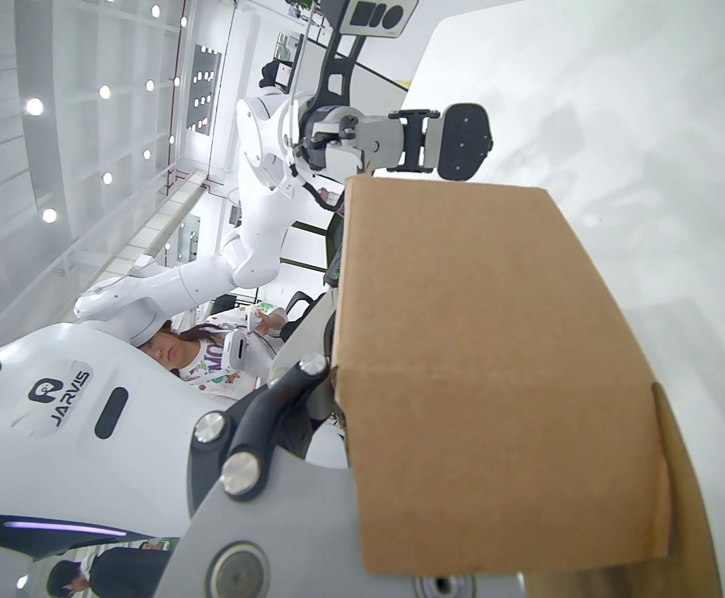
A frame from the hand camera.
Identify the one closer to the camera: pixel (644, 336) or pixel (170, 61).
pixel (644, 336)
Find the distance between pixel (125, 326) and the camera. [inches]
19.0
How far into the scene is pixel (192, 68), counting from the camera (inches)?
203.5
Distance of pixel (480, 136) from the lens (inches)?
8.4
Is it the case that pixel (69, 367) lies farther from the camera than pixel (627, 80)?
yes
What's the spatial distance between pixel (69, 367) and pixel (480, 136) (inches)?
20.7
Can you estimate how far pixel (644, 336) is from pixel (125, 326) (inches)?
27.9
